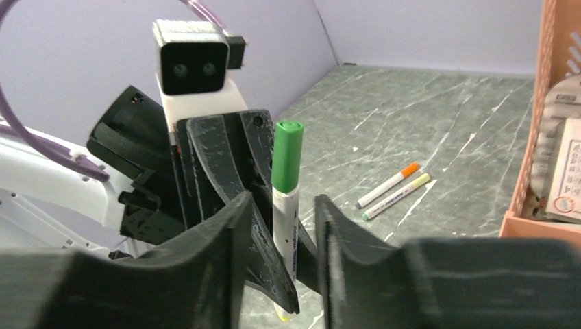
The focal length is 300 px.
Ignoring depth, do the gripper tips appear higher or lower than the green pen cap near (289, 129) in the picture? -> lower
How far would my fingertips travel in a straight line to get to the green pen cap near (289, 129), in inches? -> approximately 1.8 inches
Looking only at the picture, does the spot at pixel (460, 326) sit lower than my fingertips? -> yes
